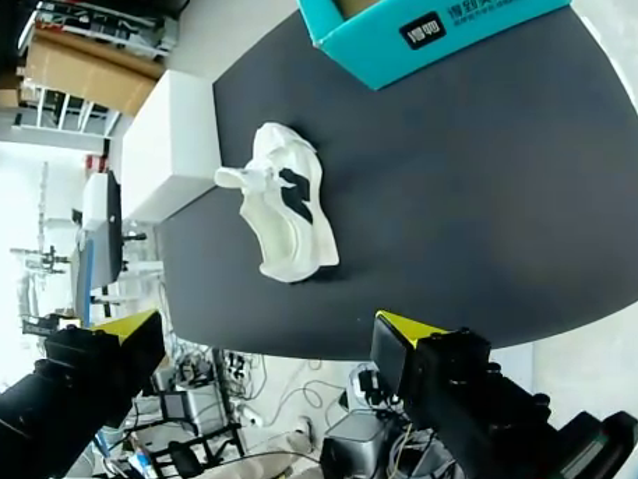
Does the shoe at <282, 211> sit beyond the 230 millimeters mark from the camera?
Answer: Yes.
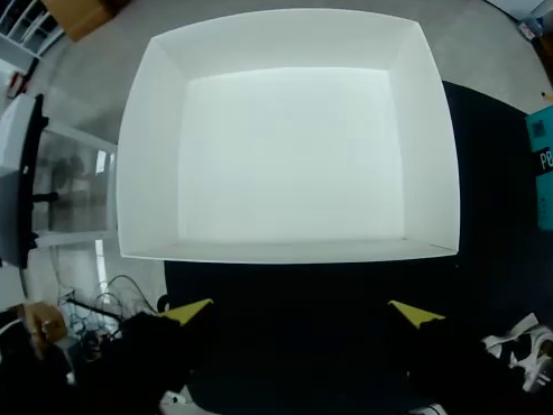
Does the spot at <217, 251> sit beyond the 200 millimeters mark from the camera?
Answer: Yes.
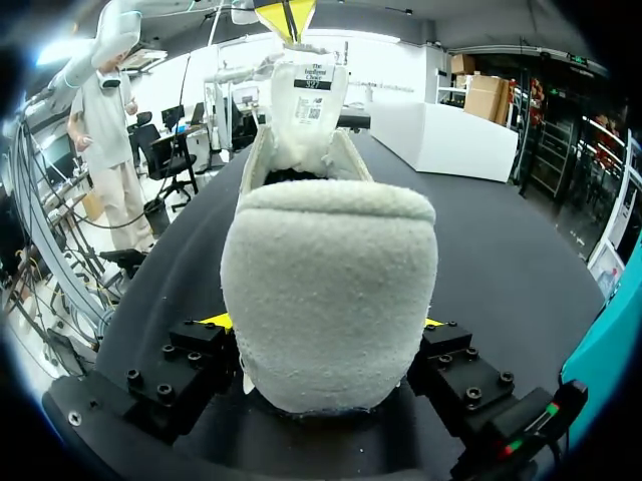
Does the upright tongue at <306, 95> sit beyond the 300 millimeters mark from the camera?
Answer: No.
